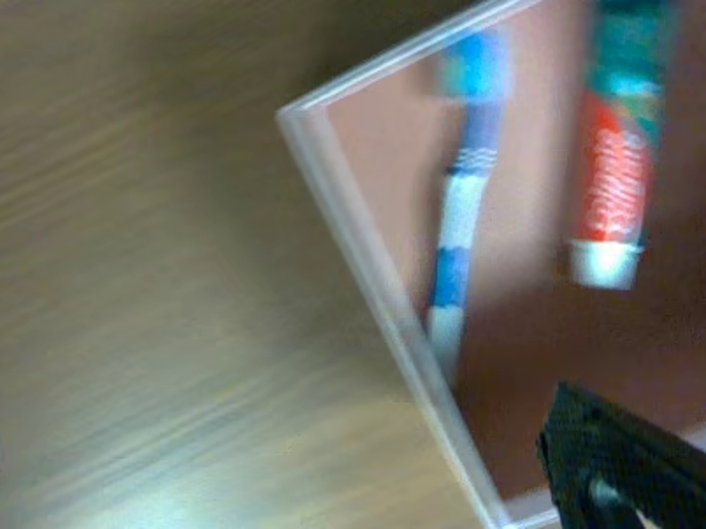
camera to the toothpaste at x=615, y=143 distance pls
26.4 cm

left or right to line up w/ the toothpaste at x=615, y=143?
right

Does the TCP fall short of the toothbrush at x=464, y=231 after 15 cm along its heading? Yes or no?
yes

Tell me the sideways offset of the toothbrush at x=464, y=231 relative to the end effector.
right 10.0 cm

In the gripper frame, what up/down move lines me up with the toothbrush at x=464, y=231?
down 6.6 cm

